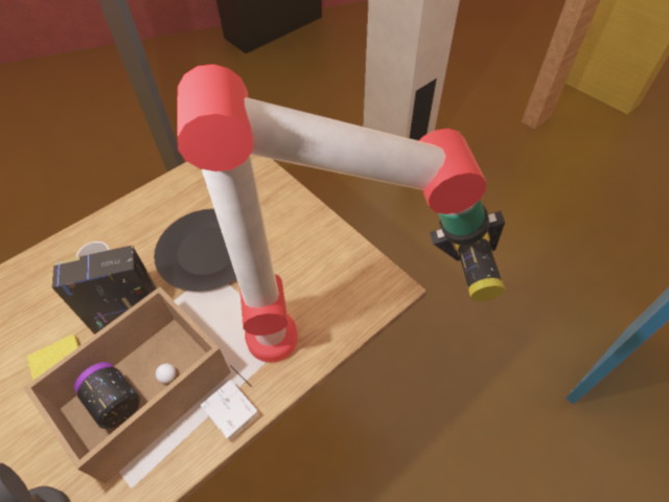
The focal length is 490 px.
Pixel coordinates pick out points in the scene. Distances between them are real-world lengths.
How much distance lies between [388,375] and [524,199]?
43.86 inches

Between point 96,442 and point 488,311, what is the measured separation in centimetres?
150.1

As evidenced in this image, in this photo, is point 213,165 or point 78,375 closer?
point 213,165

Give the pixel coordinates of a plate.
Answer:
(194, 253)

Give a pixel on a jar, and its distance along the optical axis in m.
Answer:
[107, 394], 0.906 m

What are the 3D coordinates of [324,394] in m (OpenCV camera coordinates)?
(-0.035, 0.523, 1.778)

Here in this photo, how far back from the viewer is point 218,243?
48.06 inches

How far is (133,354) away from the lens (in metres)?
1.05

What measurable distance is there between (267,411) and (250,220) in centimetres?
45.7

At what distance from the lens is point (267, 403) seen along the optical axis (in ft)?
3.23

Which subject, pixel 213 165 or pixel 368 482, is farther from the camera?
pixel 368 482

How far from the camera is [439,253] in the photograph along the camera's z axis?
84.38 inches

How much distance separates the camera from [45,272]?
1.18 metres

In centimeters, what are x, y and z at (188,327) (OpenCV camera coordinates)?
(-30.0, 15.8, 100.0)

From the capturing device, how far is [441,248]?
893 millimetres

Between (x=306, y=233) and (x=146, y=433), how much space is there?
58.2cm

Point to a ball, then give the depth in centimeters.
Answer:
[165,373], 98.1 centimeters

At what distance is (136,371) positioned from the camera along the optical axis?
102.4 cm

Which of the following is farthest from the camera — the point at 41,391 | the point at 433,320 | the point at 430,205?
the point at 433,320

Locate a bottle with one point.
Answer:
(481, 270)

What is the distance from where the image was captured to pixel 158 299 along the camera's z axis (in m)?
1.01
